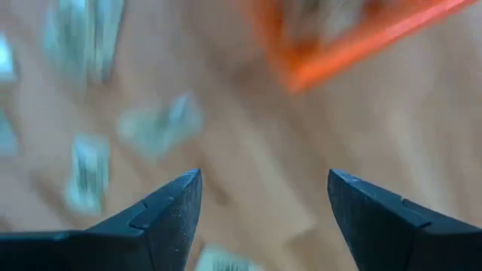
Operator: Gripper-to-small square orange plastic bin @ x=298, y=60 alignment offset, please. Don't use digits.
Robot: three centimetres right / five centimetres up
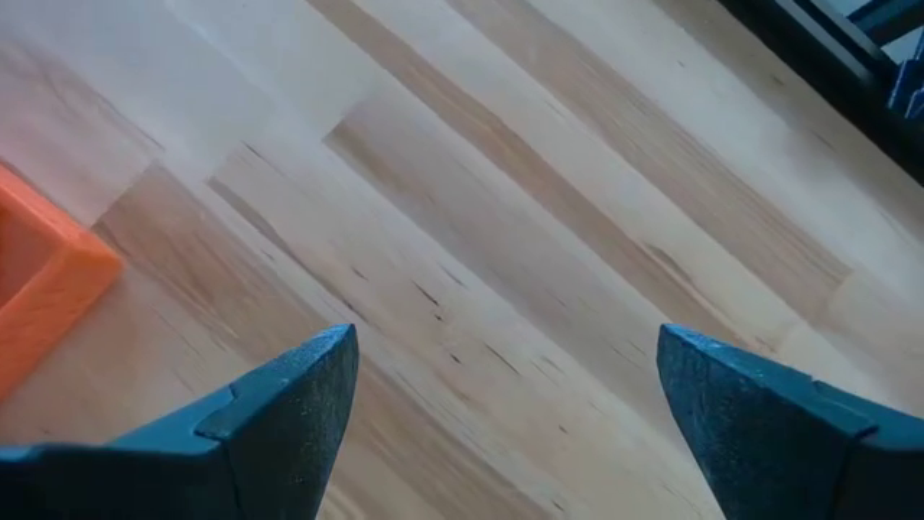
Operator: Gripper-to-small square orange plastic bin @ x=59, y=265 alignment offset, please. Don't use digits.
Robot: thirteen centimetres left / one centimetre up
